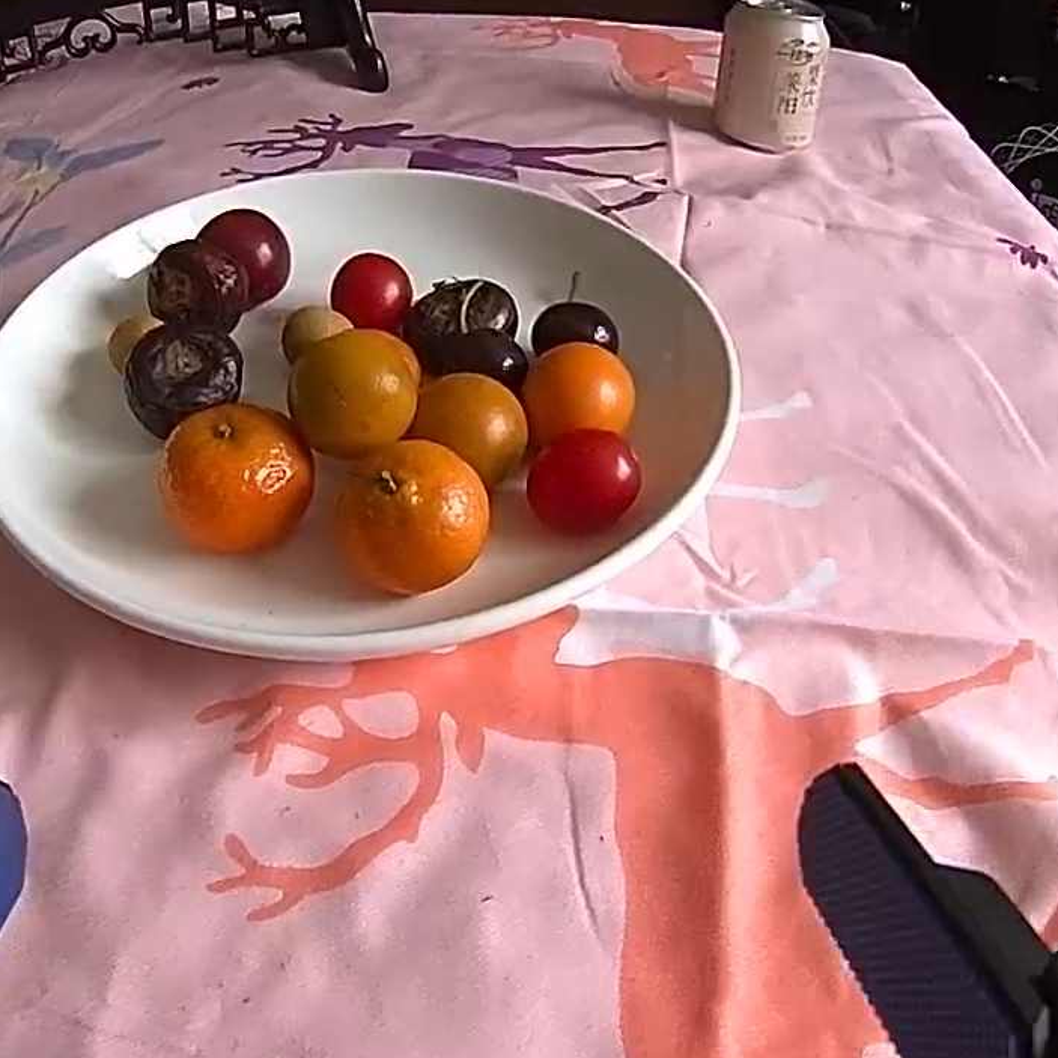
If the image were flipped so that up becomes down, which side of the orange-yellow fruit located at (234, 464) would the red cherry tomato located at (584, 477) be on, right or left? right
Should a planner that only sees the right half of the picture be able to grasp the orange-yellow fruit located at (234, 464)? no
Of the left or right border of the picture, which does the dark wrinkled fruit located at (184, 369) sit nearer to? left
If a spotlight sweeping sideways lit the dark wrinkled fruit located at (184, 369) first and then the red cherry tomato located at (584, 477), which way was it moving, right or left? right
